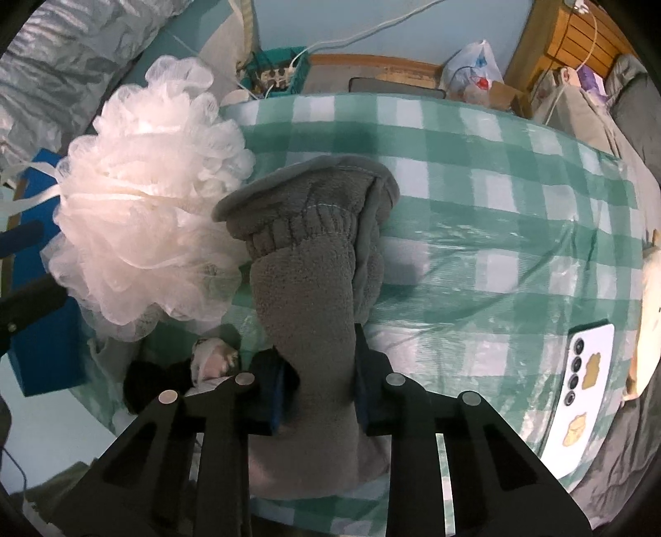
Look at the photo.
Prompt: Guess how far the grey fleece glove seen at (x=310, y=264) is from the lens.
Response: 92 mm.

Prompt: Which one is more distant from the lens: the surface at (x=423, y=240) or the surface at (x=243, y=120)?
Response: The surface at (x=243, y=120).

Prompt: Estimate the distance between the camera and the surface at (x=343, y=363).
Response: 90 mm.

Prompt: Find out if the green checked tablecloth seen at (x=475, y=198) is farther than 300 mm from the camera
Response: No.

Prompt: Is the surface at (x=343, y=161) less than 70 mm away from where the picture was taken?
Response: No.

Prompt: The surface at (x=130, y=228) is how far from the camera?
Response: 94 mm.

Prompt: Let me check the distance from the grey fleece glove seen at (x=310, y=264) to the surface at (x=243, y=120).
Response: 175 mm.

